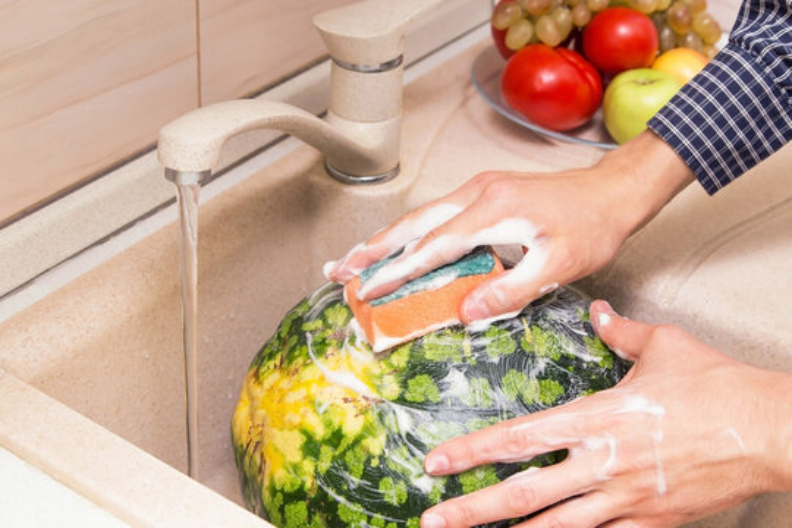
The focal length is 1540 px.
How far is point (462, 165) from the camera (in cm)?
118.2
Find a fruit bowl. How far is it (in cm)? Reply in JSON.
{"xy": [495, 99], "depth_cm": 124.4}
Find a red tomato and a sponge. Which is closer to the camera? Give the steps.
Red tomato: pixel (552, 87), depth: about 117.6 cm
Sponge: pixel (420, 299), depth: about 94.5 cm
Compare the depths: 94.5 < 117.6
Closer to the camera: sponge
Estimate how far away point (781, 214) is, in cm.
113.3
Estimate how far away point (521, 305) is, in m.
0.96
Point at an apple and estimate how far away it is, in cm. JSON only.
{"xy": [635, 100], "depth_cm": 116.5}
